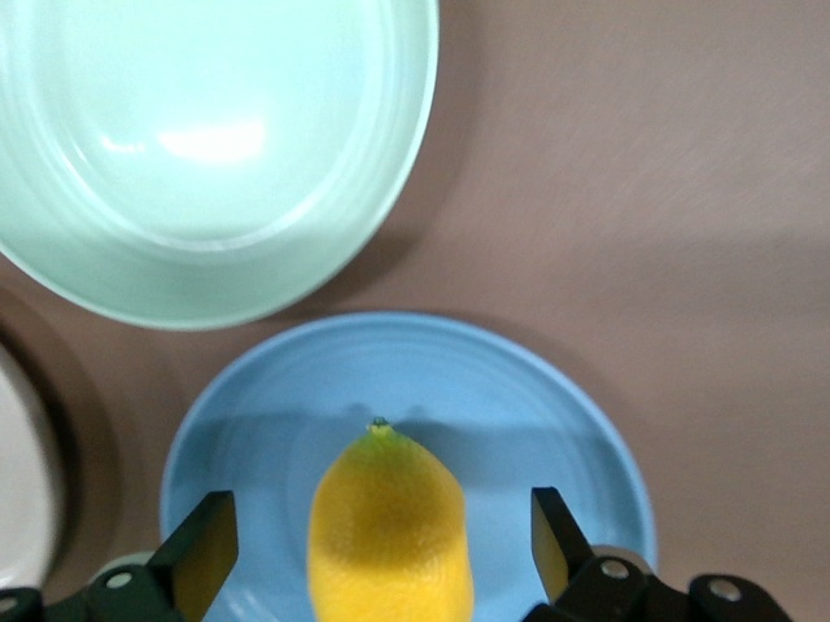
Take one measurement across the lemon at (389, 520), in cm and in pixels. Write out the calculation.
True span ≈ 5.4 cm
Opposite edges: (310, 520), (464, 520)
Span in the image = 464 − 310 = 154 px
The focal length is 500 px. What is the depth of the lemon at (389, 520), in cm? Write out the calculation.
Distance = focal length × true span / span in the image = 500 × 5.4 / 154 = 17.5 cm
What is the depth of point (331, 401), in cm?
20.8
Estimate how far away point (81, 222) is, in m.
0.200
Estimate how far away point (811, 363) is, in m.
0.186
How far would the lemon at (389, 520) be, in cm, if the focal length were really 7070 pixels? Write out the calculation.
Distance = focal length × true span / span in the image = 7070 × 5.4 / 154 = 247.9 cm
